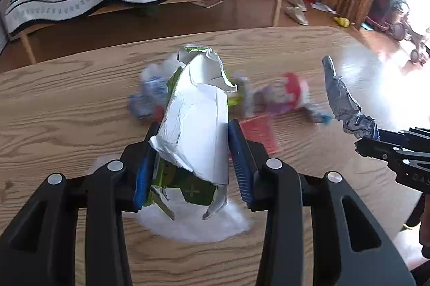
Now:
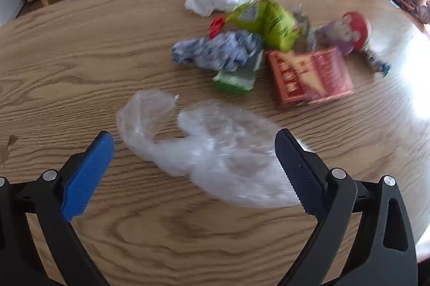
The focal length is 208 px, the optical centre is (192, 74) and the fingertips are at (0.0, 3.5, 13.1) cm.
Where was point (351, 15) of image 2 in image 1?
[289, 77]
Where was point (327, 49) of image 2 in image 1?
[258, 115]
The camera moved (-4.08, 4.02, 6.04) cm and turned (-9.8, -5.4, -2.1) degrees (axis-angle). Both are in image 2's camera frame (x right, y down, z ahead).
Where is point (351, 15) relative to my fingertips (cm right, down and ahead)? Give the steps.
Same point in image 1: (289, 77)
Lens distortion: too large to triangulate
Depth ≈ 20.6 cm
Right of the camera ≈ 21.2 cm
Down from the camera ≈ -7.9 cm
Offset = (right, down, depth) − fingertips = (21.2, -7.9, 20.6) − (0.0, 3.5, 13.1) = (21.2, -11.4, 7.5) cm
Between the fingers? no
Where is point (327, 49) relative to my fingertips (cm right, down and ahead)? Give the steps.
Same point in image 1: (258, 115)
Lens distortion: too large to triangulate
Depth ≈ 19.3 cm
Right of the camera ≈ 15.0 cm
Down from the camera ≈ -2.8 cm
Offset = (right, down, depth) − fingertips = (15.0, -2.8, 19.3) − (0.0, 3.5, 13.1) = (15.0, -6.3, 6.2) cm
Between the fingers? no
